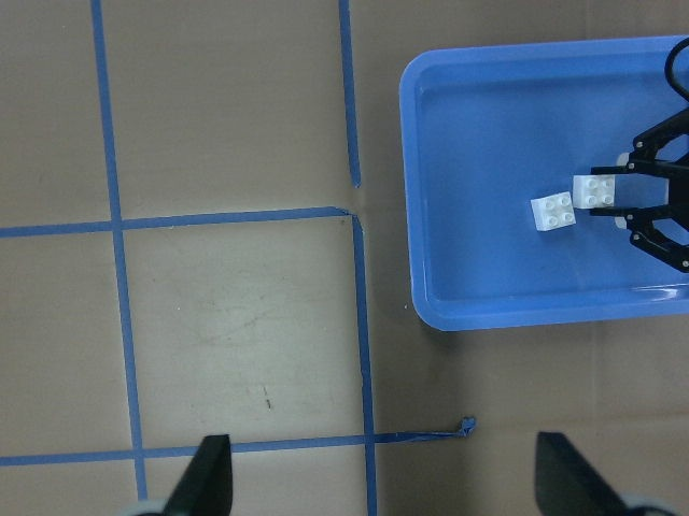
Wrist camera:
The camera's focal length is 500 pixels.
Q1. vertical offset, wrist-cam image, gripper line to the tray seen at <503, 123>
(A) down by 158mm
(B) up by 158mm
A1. B

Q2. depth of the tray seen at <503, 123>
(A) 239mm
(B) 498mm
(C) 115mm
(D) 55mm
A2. B

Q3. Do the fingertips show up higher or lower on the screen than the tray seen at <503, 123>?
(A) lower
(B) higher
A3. A

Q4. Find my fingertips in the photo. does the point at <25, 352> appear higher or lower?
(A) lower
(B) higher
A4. B

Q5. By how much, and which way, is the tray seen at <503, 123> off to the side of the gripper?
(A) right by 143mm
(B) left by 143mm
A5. A

